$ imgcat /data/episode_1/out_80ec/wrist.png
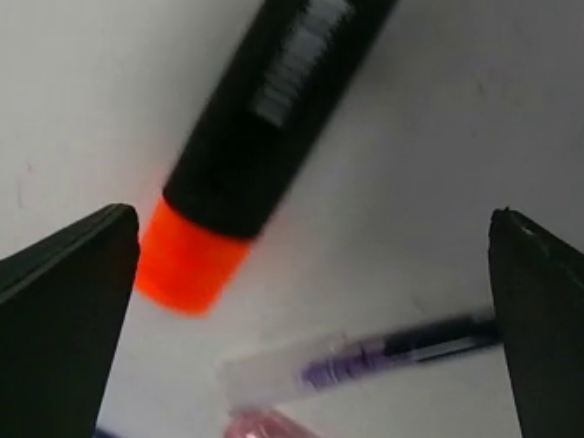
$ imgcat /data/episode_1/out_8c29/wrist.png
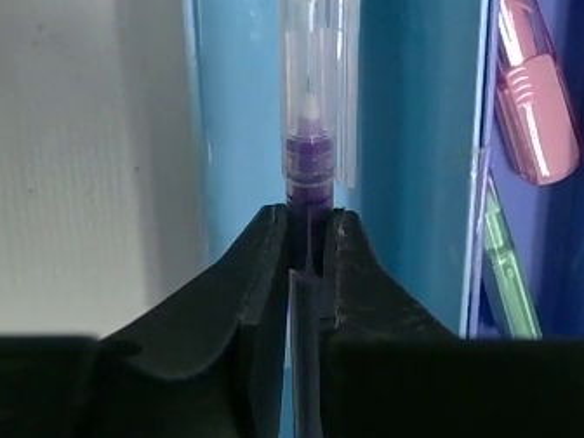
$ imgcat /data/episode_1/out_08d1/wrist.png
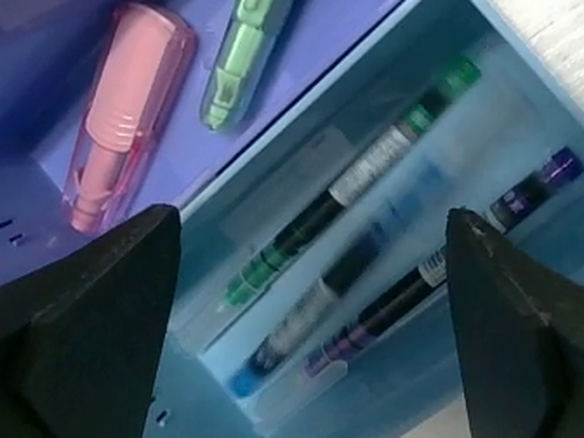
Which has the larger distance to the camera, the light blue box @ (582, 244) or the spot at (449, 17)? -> spot at (449, 17)
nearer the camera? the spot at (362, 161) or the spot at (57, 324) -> spot at (57, 324)
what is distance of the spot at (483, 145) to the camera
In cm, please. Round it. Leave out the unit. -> 20
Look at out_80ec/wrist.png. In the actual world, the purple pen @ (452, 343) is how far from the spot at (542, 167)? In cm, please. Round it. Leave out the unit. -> 6
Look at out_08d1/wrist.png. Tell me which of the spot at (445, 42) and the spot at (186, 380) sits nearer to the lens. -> spot at (445, 42)
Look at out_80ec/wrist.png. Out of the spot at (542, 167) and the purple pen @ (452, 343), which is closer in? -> spot at (542, 167)
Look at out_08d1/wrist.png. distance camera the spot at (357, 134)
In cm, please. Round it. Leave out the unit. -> 22
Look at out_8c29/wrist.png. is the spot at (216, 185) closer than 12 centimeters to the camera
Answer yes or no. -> no
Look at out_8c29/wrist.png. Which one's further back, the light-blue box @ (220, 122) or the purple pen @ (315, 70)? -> light-blue box
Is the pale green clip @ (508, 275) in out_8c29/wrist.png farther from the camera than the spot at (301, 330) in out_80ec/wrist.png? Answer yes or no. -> yes
